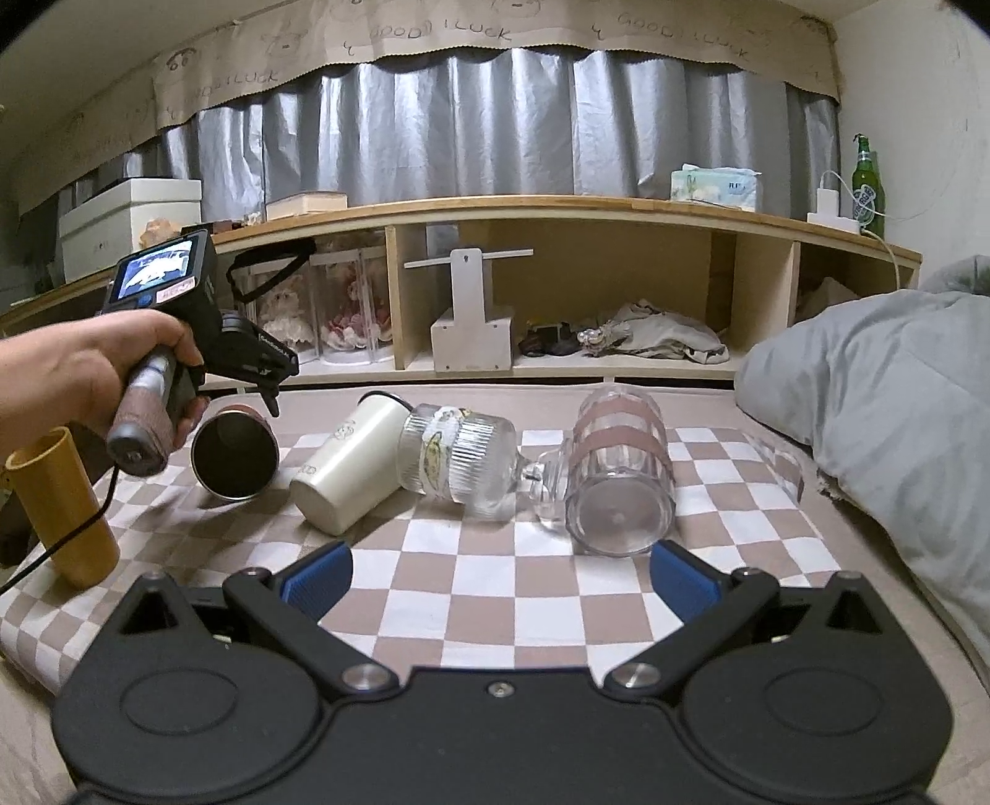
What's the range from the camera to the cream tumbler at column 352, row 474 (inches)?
It's 12.9 inches away.

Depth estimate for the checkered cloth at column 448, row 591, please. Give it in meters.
The depth is 0.285 meters.

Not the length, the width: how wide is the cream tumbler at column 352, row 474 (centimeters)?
My estimate is 6.6 centimeters.

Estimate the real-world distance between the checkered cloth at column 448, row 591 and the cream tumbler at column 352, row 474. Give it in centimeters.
It's about 11.3 centimeters.

